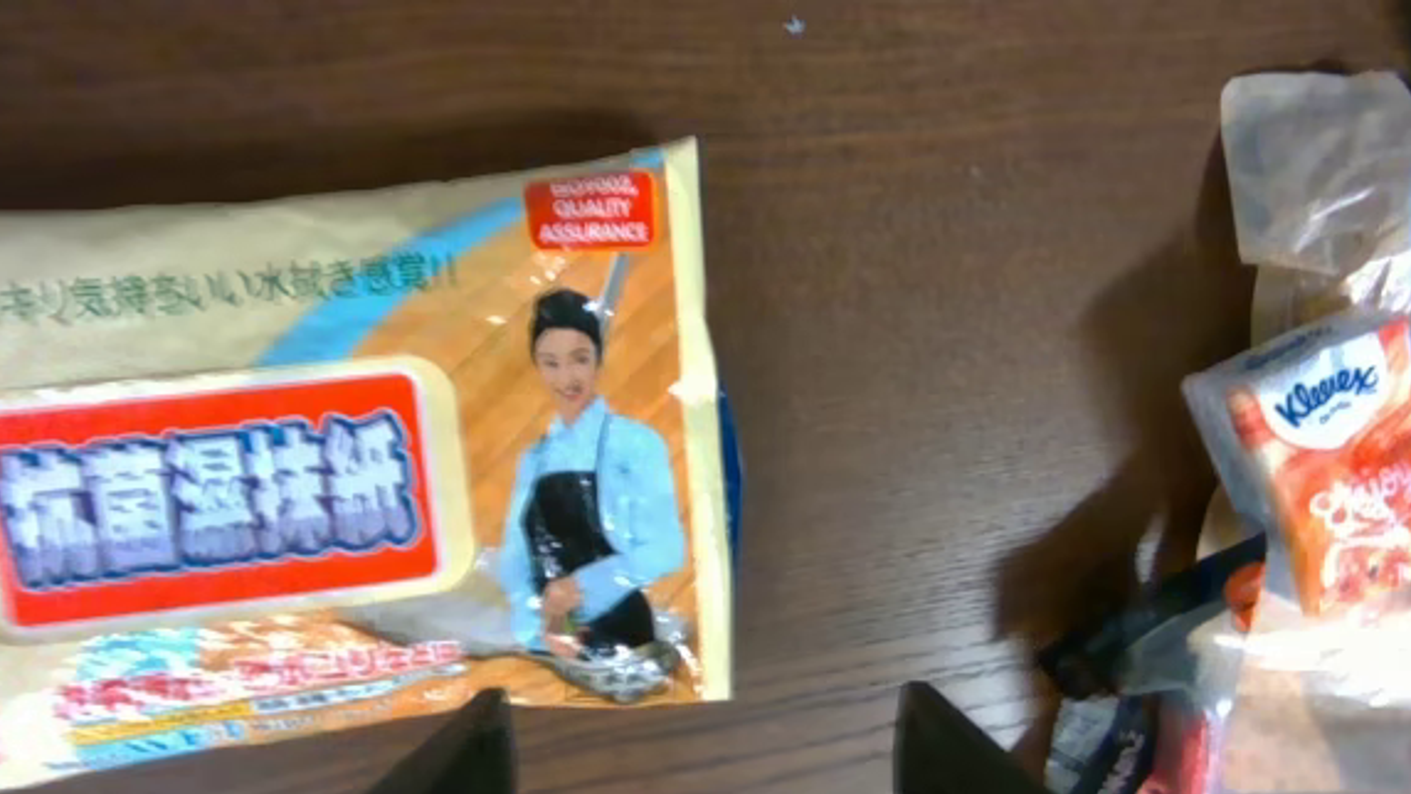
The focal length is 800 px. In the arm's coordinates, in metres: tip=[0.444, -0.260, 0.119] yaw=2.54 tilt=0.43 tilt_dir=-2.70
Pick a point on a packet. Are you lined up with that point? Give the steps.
Packet: pixel (321, 467)
Going straight down, the gripper lands at: (618, 560)
Offset right in the image ≈ -0.060 m
Offset up in the image ≈ 0.022 m
Image right, in the arm's axes = (cos(yaw), sin(yaw)) = (cos(2.54), sin(2.54)) = (-0.824, 0.566)
Image up, in the arm's axes = (-sin(yaw), cos(yaw)) = (-0.566, -0.824)
Move = offset right × image right + offset up × image up = -0.060 × (-0.824, 0.566) + 0.022 × (-0.566, -0.824) = (0.037, -0.052) m
Target = tip + move = (0.444, -0.260) + (0.037, -0.052) = (0.481, -0.312) m
Length of the move = √(0.037² + (-0.052)²) = 0.064 m
Lined up (within 0.02 m)? 0.064 ≥ 0.02, so no
